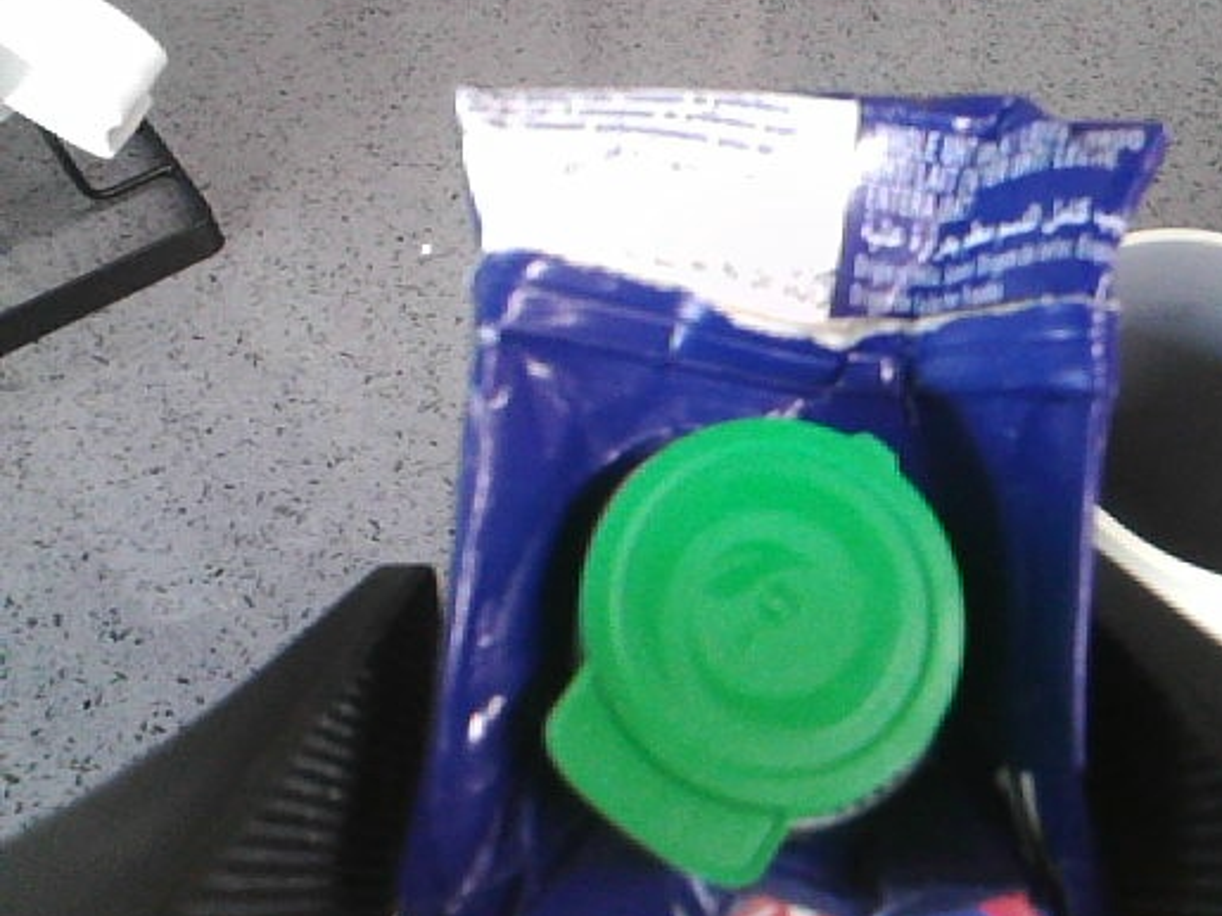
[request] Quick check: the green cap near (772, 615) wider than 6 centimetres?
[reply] Nope.
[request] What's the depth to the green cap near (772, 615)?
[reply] Approximately 8.6 centimetres.
